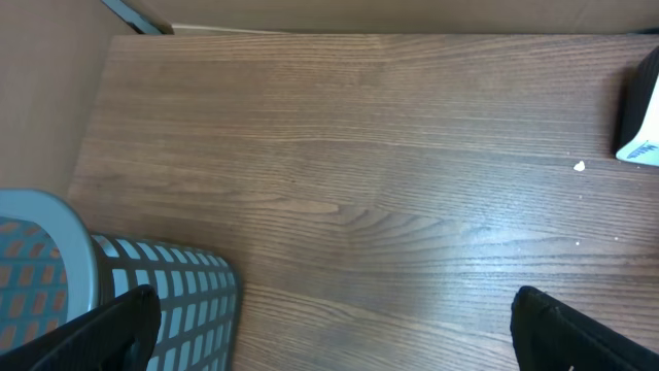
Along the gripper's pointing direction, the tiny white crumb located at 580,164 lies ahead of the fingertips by 292 millimeters.
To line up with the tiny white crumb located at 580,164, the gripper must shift right.
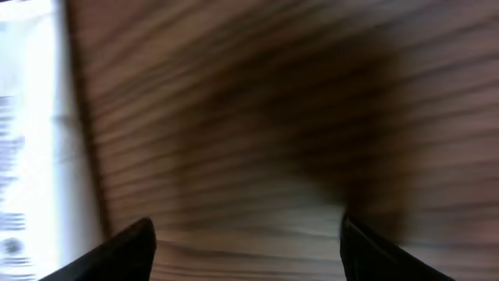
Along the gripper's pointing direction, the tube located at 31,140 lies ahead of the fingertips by 36 millimeters.
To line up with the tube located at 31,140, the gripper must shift left.
